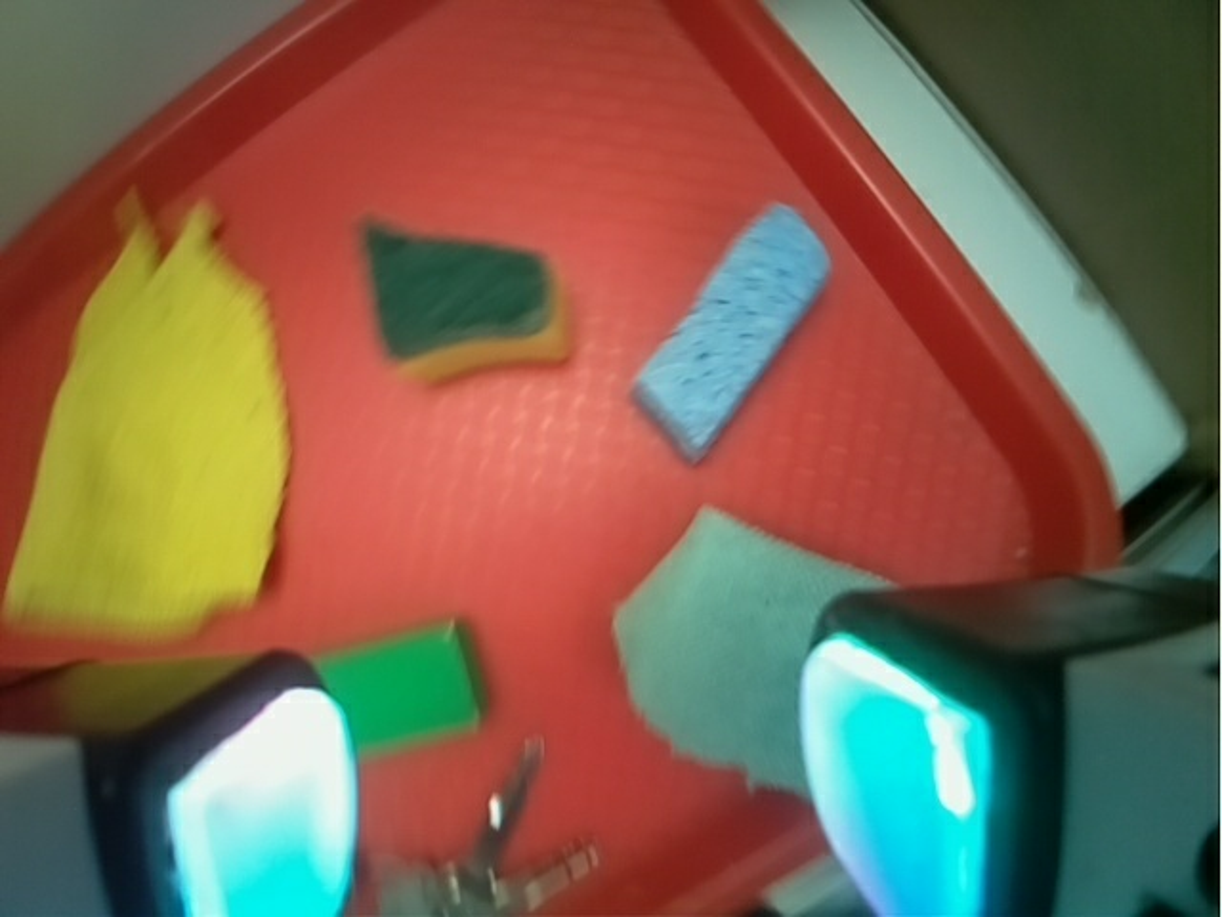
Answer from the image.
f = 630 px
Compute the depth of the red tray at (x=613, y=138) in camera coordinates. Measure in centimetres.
About 19.6 centimetres from the camera.
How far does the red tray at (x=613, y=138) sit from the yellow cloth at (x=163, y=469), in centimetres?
The distance is about 17.6 centimetres.
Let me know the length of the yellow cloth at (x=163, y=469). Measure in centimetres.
close to 12.9 centimetres
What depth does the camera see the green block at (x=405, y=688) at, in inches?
Around 7.0 inches.
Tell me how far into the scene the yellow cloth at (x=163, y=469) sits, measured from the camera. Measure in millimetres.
The yellow cloth at (x=163, y=469) sits about 192 millimetres away.
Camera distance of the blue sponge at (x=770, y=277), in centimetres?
Roughly 17.4 centimetres from the viewpoint.
